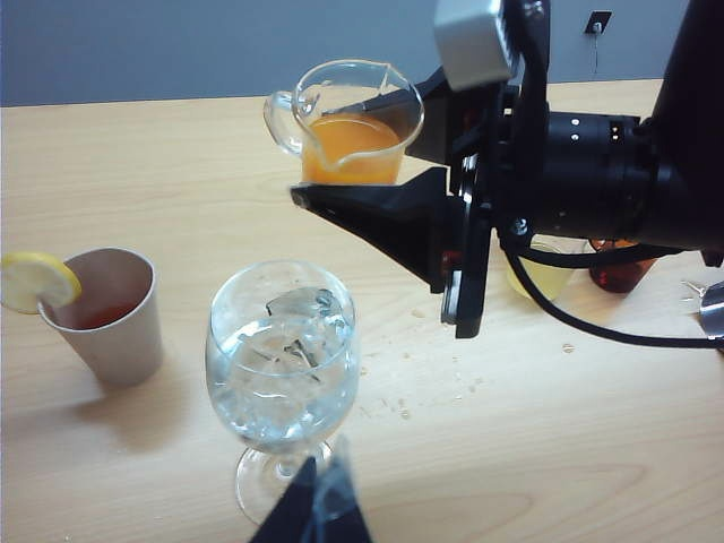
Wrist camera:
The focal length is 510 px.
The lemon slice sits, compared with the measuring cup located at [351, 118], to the left in the photo.
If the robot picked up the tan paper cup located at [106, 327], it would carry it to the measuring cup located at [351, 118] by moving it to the right in the frame.
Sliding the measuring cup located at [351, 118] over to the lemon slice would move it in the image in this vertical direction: down.
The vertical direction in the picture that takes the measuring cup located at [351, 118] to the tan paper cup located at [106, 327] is down.
